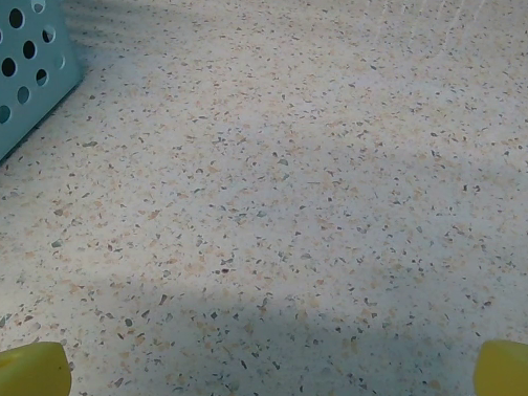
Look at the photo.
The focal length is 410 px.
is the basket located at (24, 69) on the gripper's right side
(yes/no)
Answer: No
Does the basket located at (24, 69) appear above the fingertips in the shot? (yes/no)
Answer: Yes
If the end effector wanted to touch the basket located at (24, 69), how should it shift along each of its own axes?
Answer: Left: 11.9 cm / up: 4.6 cm / forward: 13.9 cm
